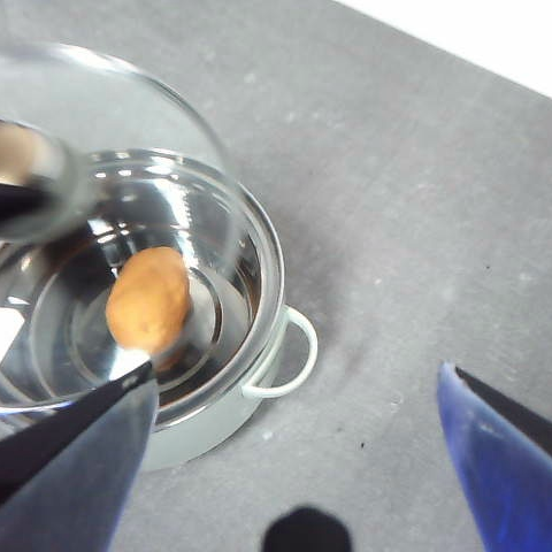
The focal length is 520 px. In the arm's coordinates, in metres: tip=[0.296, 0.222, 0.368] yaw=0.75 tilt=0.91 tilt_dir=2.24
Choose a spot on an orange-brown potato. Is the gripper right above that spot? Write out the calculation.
Orange-brown potato: pixel (150, 301)
Spot straight below the gripper: (251, 519)
Gap right in the image ≈ -0.089 m
Gap up in the image ≈ 0.142 m
Image right, in the arm's axes = (cos(yaw), sin(yaw)) = (cos(0.75), sin(0.75)) = (0.732, 0.682)
Image up, in the arm's axes = (-sin(yaw), cos(yaw)) = (-0.682, 0.732)
Move = gap right × image right + gap up × image up = -0.089 × (0.732, 0.682) + 0.142 × (-0.682, 0.732) = (-0.162, 0.043) m
Goal = tip + move = (0.296, 0.222) + (-0.162, 0.043) = (0.134, 0.265) m
Distance to move = √((-0.162)² + 0.043²) = 0.168 m
Lined up (within 0.02 m)? 0.168 ≥ 0.02, so no
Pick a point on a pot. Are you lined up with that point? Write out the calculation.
Pot: pixel (273, 270)
Spot straight below the gripper: (251, 519)
Gap right in the image ≈ 0.004 m
Gap up in the image ≈ 0.156 m
Image right, in the arm's axes = (cos(yaw), sin(yaw)) = (cos(0.75), sin(0.75)) = (0.732, 0.682)
Image up, in the arm's axes = (-sin(yaw), cos(yaw)) = (-0.682, 0.732)
Move = gap right × image right + gap up × image up = 0.004 × (0.732, 0.682) + 0.156 × (-0.682, 0.732) = (-0.103, 0.117) m
Goal = tip + move = (0.296, 0.222) + (-0.103, 0.117) = (0.193, 0.339) m
Distance to move = √((-0.103)² + 0.117²) = 0.156 m
Lined up (within 0.02 m)? 0.156 ≥ 0.02, so no
